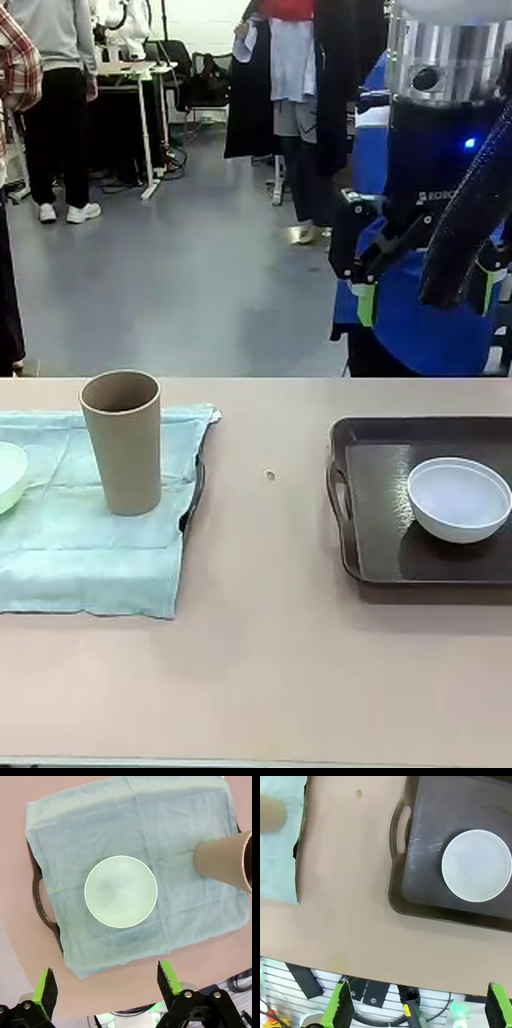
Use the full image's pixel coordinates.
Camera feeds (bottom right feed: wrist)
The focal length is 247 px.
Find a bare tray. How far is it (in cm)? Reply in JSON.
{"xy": [426, 902], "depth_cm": 44.7}
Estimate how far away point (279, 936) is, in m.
0.474
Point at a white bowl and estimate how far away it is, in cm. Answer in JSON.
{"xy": [478, 866], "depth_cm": 38.4}
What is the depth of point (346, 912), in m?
0.458
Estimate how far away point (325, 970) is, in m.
0.498
